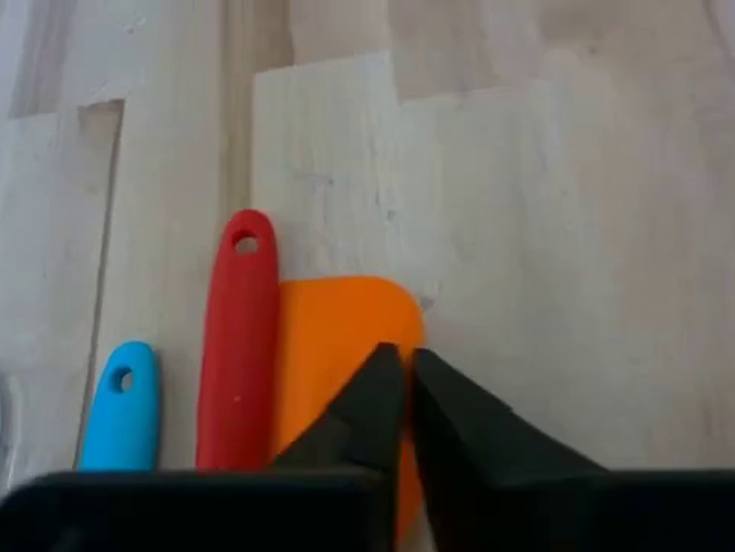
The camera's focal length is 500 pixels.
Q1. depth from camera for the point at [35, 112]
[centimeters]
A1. 15.2 centimeters

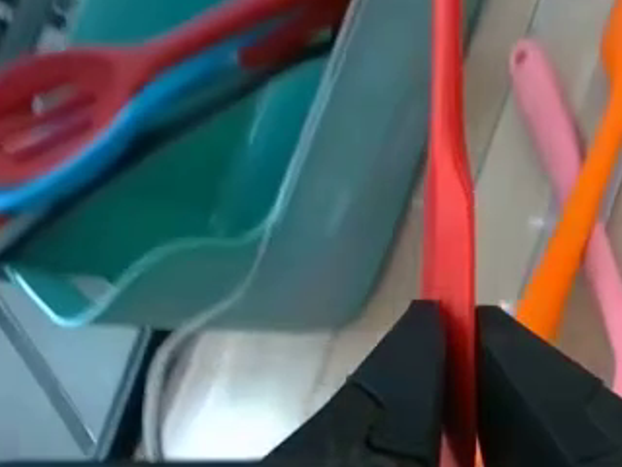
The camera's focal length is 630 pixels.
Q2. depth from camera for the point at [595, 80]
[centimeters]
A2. 23.6 centimeters

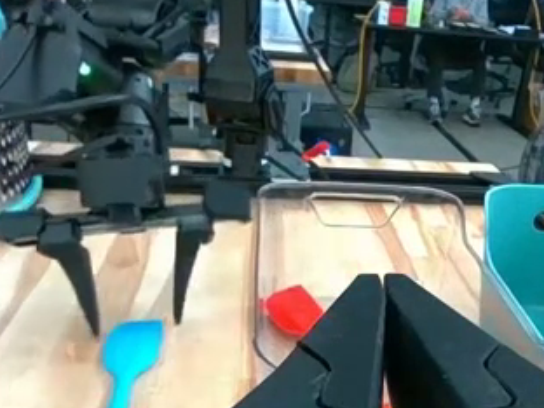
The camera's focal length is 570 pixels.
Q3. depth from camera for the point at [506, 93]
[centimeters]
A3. 397.5 centimeters

